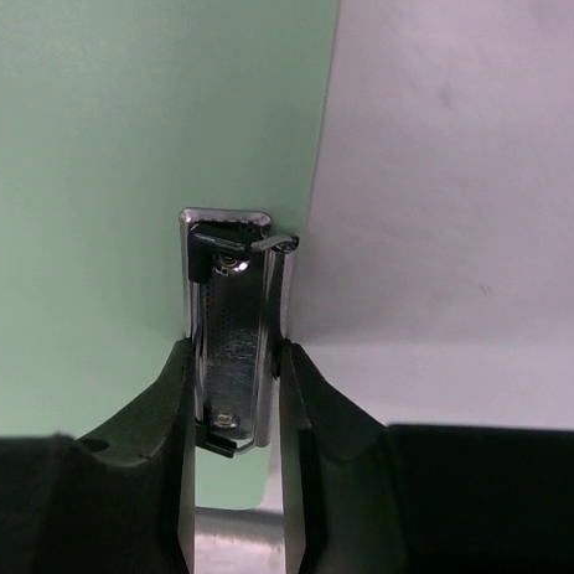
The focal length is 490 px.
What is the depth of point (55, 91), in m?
0.10
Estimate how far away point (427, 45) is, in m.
0.09
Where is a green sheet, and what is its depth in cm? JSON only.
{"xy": [37, 122], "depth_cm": 10.9}
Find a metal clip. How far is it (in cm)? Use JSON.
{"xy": [236, 264], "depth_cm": 12.3}
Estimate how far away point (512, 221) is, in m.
0.11
